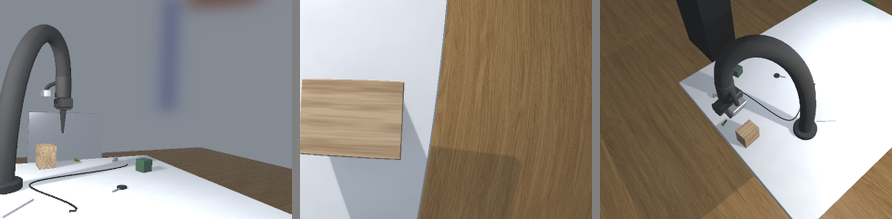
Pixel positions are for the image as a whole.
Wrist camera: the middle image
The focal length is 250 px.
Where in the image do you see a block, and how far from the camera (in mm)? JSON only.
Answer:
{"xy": [351, 118], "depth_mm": 154}

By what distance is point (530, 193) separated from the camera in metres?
1.20

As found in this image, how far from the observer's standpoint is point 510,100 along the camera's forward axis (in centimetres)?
117.4

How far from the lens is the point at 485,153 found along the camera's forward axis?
1.14m

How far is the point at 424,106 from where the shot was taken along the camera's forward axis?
237 mm

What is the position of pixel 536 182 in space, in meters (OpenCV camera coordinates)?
(0.476, 0.357, 1.203)

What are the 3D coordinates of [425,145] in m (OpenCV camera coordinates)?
(-0.019, 0.034, 0.237)

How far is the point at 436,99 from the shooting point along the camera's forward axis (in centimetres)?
24.1

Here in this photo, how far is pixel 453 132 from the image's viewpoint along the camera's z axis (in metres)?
1.11

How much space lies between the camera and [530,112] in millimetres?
1199

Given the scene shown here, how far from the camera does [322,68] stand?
0.709 feet
